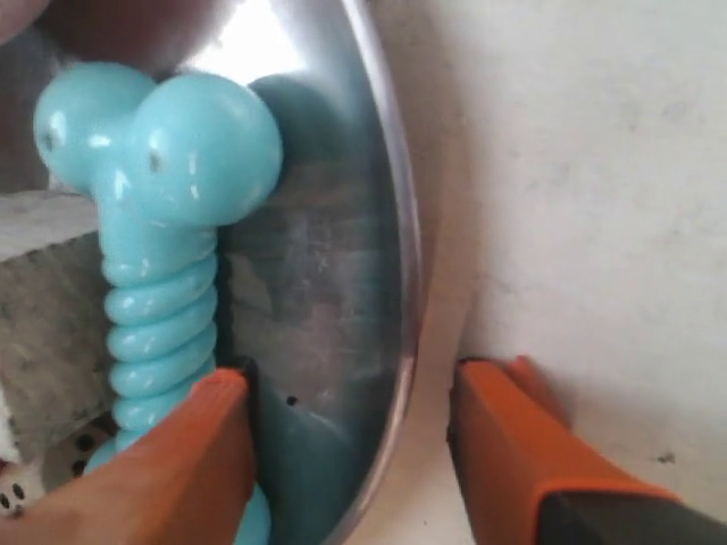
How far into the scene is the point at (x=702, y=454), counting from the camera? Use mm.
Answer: I'd say 106 mm.
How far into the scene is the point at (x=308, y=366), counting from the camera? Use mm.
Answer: I'd say 139 mm.
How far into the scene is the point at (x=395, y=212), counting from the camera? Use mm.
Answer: I'd say 109 mm.
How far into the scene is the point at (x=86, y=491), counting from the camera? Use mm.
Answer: I'd say 68 mm.
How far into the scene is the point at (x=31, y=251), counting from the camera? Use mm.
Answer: I'd say 121 mm.
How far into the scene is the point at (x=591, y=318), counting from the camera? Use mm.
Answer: I'd say 109 mm.
